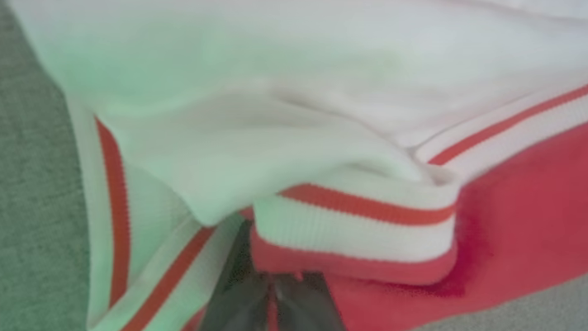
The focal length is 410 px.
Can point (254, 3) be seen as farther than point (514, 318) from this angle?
No

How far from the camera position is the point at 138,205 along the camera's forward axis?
0.277 feet

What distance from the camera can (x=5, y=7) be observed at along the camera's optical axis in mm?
69

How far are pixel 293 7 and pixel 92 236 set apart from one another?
0.06 meters

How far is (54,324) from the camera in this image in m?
0.09

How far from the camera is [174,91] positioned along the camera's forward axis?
78 millimetres

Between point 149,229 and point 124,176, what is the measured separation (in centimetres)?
1.3

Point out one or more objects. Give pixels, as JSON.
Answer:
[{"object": "garment", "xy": [178, 57]}]

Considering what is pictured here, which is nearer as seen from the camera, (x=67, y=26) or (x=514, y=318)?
(x=67, y=26)

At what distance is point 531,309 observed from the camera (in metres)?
0.16

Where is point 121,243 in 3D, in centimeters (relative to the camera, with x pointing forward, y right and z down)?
(8.6, -3.7, 1.7)

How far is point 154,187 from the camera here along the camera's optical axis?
84 mm

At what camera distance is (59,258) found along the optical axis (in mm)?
83

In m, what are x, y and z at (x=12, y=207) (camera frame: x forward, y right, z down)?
(0.077, -0.056, 0.008)

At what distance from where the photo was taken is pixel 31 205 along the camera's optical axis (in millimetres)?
78

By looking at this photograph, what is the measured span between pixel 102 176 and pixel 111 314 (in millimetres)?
32
